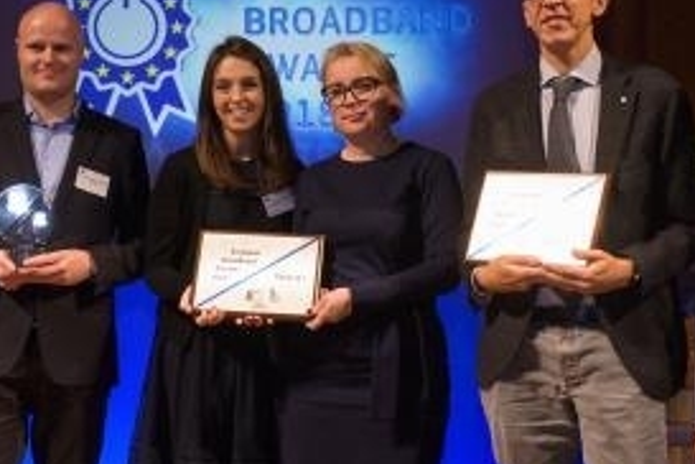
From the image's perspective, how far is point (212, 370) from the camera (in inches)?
147

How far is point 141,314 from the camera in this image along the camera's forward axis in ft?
18.2

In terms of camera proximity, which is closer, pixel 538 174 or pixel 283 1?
pixel 538 174

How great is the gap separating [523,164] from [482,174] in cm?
10

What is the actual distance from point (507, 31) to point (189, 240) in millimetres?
2224

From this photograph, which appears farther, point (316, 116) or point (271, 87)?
point (316, 116)

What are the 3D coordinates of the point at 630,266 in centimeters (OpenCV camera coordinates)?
(55, 7, 323)

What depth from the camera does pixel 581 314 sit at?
10.9 feet

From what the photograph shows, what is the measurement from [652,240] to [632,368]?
0.87 feet

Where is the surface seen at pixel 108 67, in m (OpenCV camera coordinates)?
(-0.83, -0.57, 5.63)

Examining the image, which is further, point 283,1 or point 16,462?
point 283,1

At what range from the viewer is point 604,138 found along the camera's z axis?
11.0 ft

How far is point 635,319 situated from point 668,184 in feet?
0.98

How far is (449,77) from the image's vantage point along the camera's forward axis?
5711mm

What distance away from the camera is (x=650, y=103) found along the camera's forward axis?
11.0ft

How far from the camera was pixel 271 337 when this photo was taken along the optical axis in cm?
374

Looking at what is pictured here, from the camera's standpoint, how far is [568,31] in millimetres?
3365

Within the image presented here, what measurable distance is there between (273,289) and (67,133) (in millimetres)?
710

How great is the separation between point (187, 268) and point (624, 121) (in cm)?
109

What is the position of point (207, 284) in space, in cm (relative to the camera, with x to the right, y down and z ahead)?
(-31, 12, 361)

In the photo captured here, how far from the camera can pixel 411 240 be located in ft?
12.0
